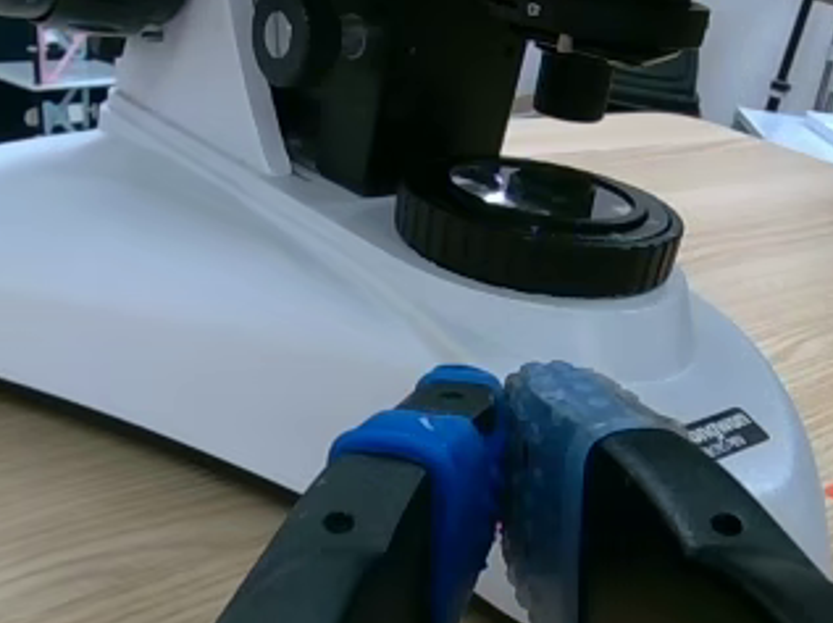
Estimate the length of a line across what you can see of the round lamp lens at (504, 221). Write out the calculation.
Physical size ~ 6.0 cm
Edges: (398, 200), (674, 255)
Size in pixels = sqrt((674 - 398)**2 + (255 - 200)**2) = 281 px
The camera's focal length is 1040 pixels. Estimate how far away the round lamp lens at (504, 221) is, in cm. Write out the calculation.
Depth = focal length * physical size / size in pixels = 1040 * 6.0 / 281 = 22.2 cm
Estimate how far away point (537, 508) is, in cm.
12.0
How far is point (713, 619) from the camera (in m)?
0.086
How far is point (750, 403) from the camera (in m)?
0.220
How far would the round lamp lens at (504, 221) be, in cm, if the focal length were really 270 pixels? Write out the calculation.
Depth = focal length * physical size / size in pixels = 270 * 6.0 / 281 = 5.8 cm
